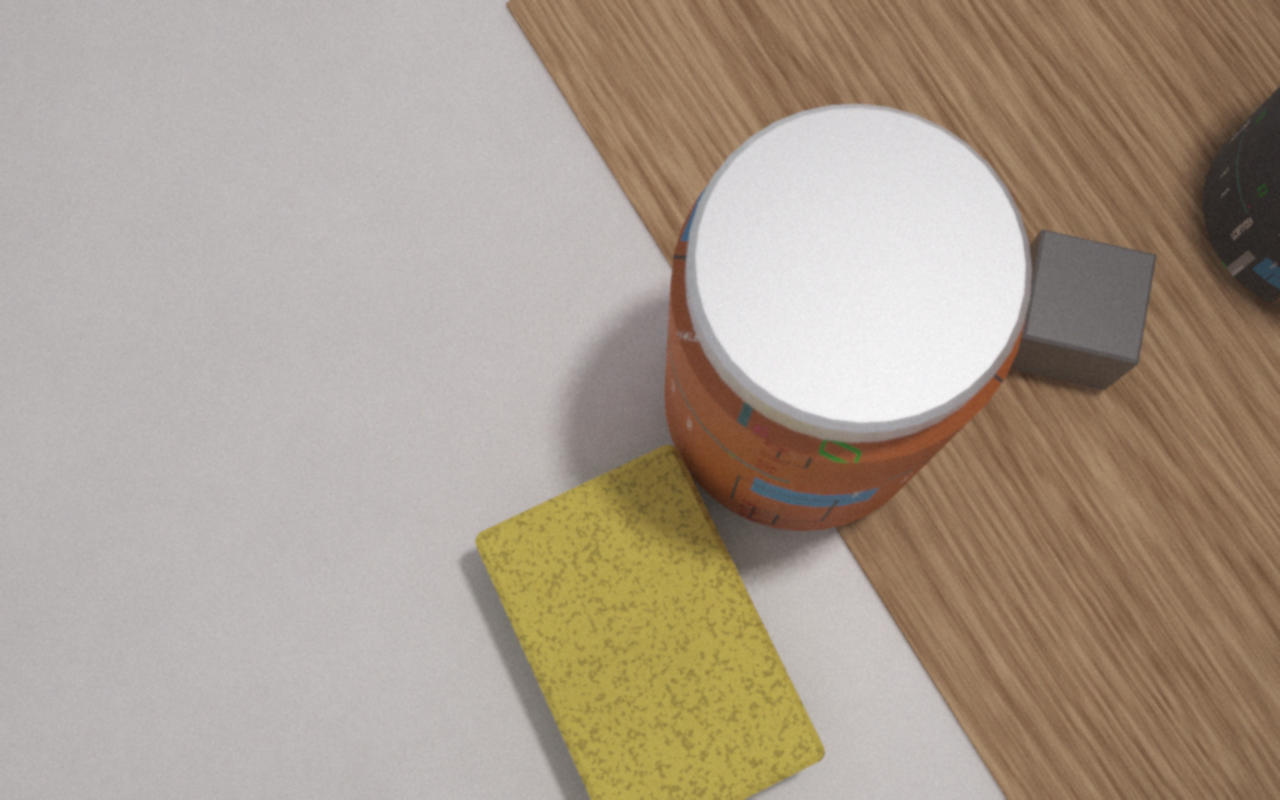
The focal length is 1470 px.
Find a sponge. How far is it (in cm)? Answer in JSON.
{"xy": [648, 639], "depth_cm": 42.0}
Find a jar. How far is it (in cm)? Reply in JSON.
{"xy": [839, 312], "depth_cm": 32.6}
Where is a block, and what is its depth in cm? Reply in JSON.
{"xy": [1084, 310], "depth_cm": 43.3}
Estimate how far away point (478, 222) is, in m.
0.48
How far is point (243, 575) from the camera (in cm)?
45.3
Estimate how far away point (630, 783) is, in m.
0.41
